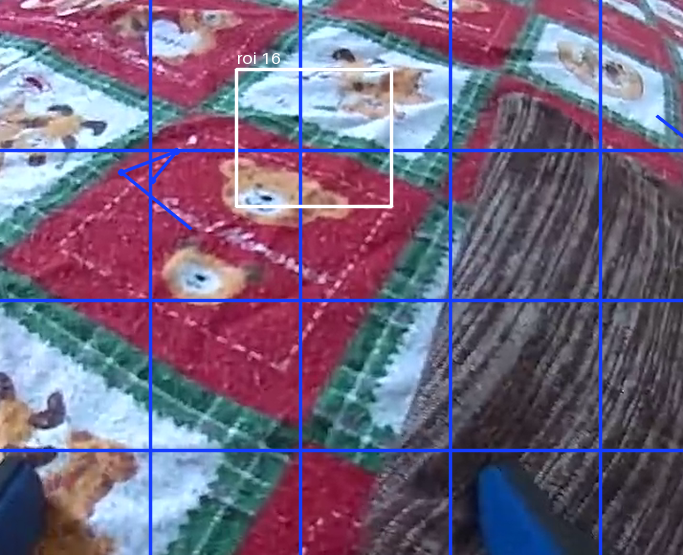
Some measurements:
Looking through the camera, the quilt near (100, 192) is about 0.162 meters away.
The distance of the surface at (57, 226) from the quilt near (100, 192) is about 0.019 meters.
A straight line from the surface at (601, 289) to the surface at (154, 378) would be 0.115 meters long.
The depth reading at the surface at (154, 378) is 0.124 meters.
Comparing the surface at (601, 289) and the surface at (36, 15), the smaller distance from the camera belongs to the surface at (601, 289).
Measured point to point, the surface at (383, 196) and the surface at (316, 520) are 0.102 meters apart.
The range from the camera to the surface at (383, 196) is 0.179 meters.
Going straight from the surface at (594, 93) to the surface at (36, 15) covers 0.267 meters.
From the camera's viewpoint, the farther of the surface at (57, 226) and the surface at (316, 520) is the surface at (57, 226).
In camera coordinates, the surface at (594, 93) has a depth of 0.250 meters.
